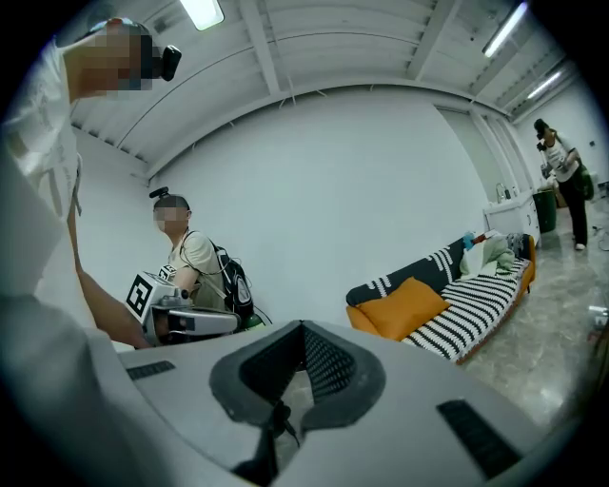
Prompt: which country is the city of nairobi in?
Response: nairobi is in kenya.

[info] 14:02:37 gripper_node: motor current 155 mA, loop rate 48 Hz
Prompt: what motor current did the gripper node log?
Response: 155 mA

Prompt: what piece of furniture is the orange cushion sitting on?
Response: sofa

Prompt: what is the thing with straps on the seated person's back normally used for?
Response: carrying belongings

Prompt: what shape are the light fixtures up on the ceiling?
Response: long and rectangular

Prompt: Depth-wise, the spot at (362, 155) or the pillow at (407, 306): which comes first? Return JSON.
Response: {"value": "pillow at (407, 306)"}

